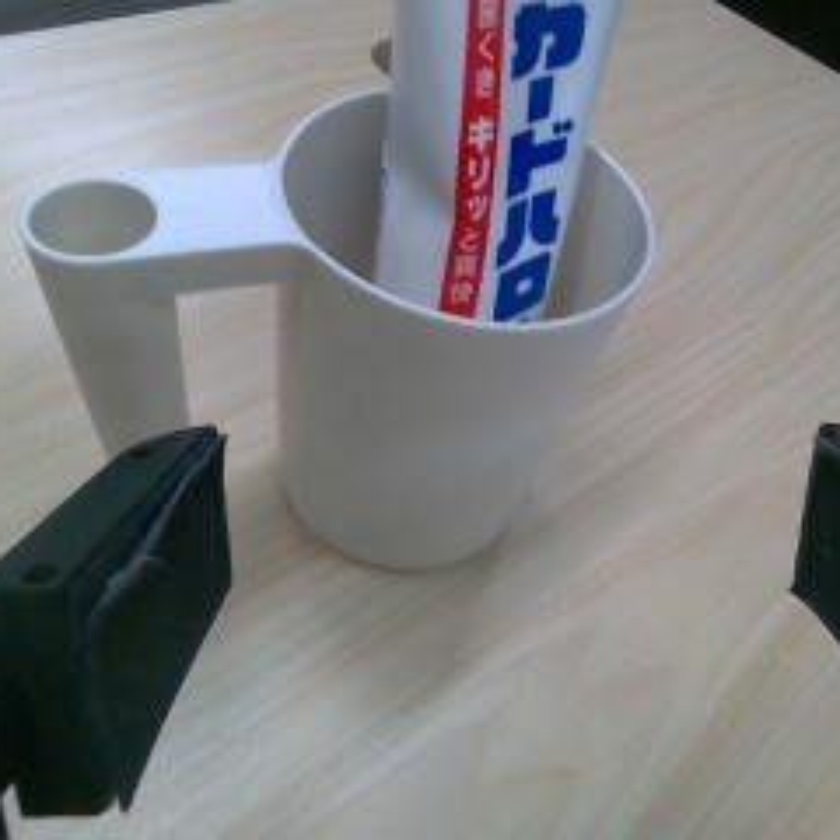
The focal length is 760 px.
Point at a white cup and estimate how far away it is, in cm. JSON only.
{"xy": [421, 393], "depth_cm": 14.1}
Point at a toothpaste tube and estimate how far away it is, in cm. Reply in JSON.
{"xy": [498, 61], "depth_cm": 13.1}
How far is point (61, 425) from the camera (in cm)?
21.1
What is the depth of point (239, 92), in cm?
33.0
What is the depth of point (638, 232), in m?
0.155
